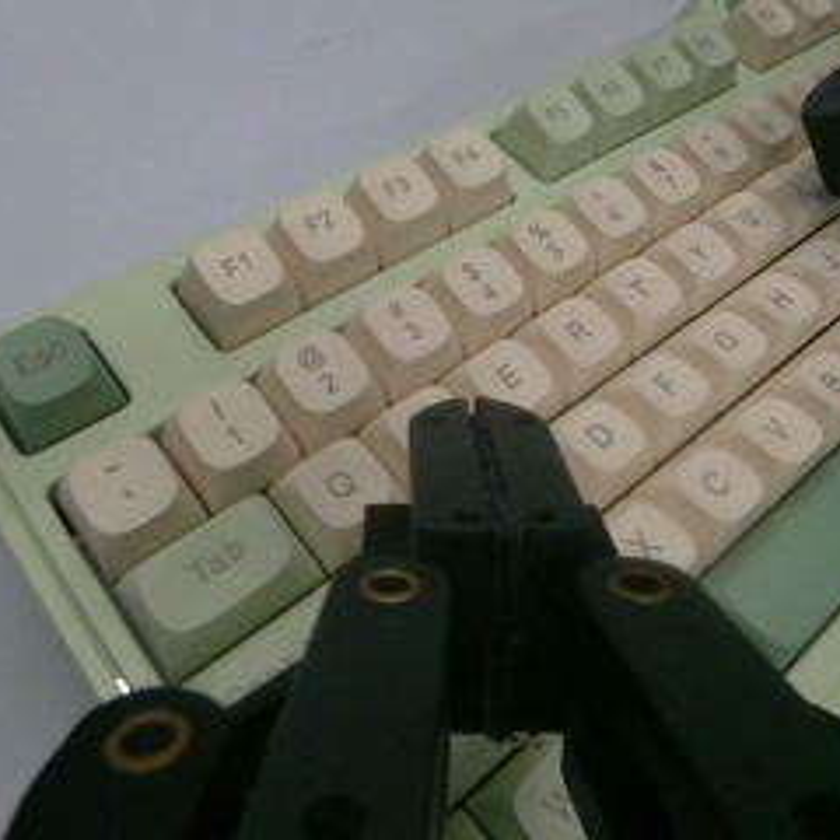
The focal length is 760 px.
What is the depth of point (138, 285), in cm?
14.6
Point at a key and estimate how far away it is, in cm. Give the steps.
Position in the image: (236, 568)
Opposite edges: (141, 635), (289, 536)
Apparent size = sqrt((289 - 141)**2 + (635 - 536)**2) = 178 px
Actual size ~ 2.6 cm
Distance from the camera = focal length * actual size / apparent size = 760 * 2.6 / 178 = 11.1 cm
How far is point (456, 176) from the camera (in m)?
0.16
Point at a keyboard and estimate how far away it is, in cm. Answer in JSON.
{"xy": [810, 365], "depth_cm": 14.9}
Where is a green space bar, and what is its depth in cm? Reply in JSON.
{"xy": [785, 579], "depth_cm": 12.4}
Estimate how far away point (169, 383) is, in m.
0.14
